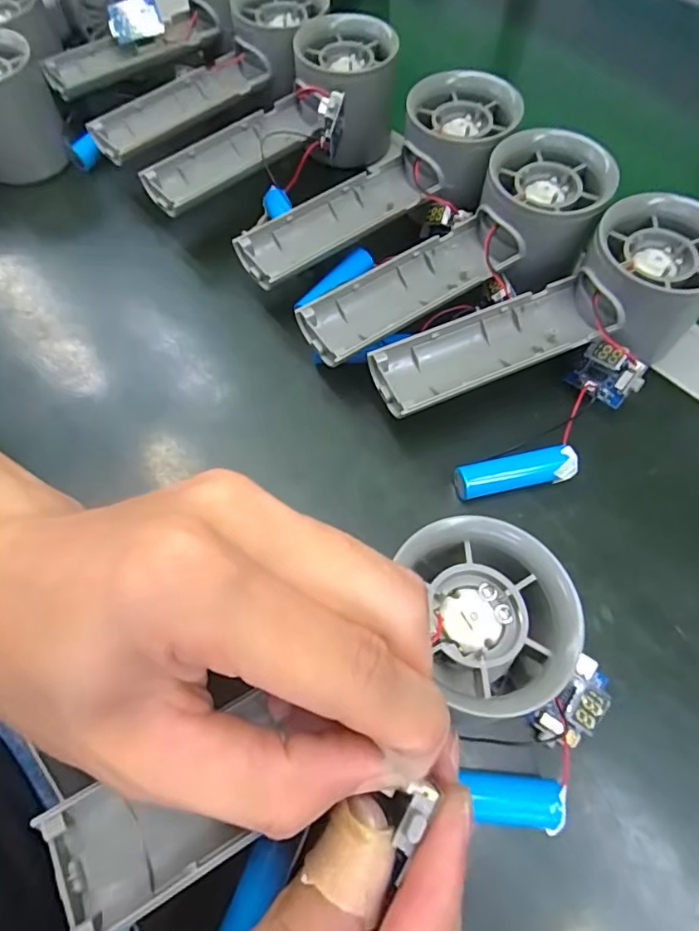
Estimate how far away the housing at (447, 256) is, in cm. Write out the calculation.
Endpoints: (332, 366), (602, 147)
Actual span ≈ 16.3 cm
Span in pixels = √((602 - 332)² + (366 - 147)²) = 348 px
Focal length ≈ 530 px
Depth = focal length × actual span / span in pixels = 530 × 16.3 / 348 = 24.8 cm
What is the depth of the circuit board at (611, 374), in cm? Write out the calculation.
Endpoints: (583, 353), (638, 391)
Actual span ≈ 3.0 cm
Span in pixels = √((638 - 583)² + (391 - 353)²) = 67 px
Depth = focal length × actual span / span in pixels = 530 × 3.0 / 67 = 23.7 cm
